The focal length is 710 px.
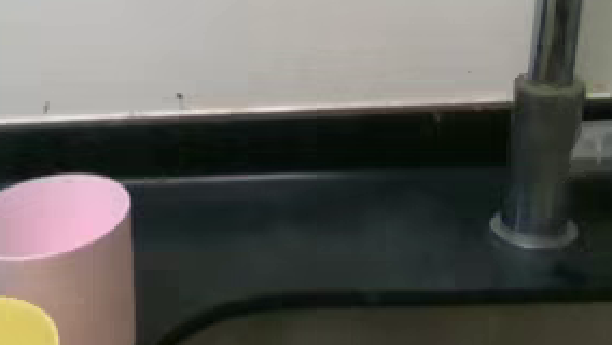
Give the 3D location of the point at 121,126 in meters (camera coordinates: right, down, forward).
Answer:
(-0.134, -0.034, 0.503)

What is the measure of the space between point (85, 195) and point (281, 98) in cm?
20.0

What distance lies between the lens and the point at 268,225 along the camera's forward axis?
1.494 feet

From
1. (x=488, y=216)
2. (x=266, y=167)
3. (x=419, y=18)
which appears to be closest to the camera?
(x=488, y=216)

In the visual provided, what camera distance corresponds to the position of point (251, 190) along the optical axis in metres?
0.498

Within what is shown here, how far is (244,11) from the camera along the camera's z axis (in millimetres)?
479

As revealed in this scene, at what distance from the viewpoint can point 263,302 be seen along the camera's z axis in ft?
1.265

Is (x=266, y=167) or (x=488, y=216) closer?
(x=488, y=216)

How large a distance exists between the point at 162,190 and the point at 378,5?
19.8cm

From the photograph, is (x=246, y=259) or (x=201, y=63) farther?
(x=201, y=63)

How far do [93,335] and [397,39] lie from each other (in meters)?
0.289

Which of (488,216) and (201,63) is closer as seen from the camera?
(488,216)

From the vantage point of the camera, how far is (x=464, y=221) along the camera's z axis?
45.2cm

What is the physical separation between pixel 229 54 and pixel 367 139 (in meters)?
0.114

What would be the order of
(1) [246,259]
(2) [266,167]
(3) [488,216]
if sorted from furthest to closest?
(2) [266,167] → (3) [488,216] → (1) [246,259]

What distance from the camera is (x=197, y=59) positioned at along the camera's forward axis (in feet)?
1.621

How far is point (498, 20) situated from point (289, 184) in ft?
0.590

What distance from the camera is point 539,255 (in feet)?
1.379

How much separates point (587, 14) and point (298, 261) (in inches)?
10.44

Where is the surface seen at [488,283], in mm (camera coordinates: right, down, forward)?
(98, 60, 396)

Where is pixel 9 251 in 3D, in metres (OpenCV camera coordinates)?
(-0.141, 0.037, 0.325)

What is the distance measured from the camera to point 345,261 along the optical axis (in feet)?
1.362

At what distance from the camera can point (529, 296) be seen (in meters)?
0.390
